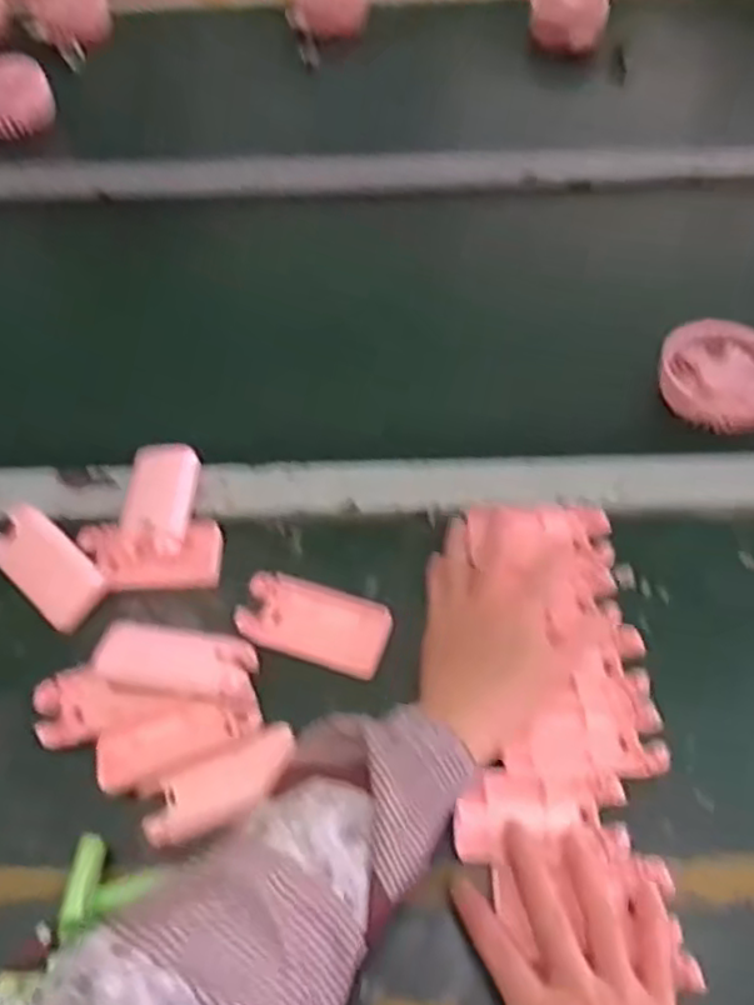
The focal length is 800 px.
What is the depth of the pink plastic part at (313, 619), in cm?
52.6
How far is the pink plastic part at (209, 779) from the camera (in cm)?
46.4
